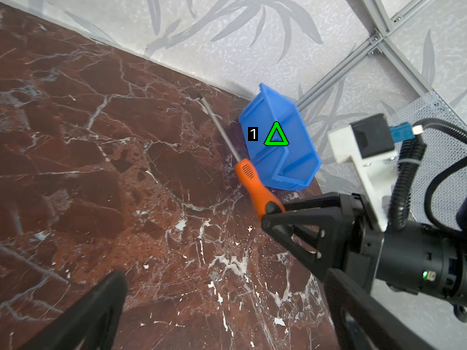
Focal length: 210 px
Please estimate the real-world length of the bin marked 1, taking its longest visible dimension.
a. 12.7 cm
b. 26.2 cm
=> b.
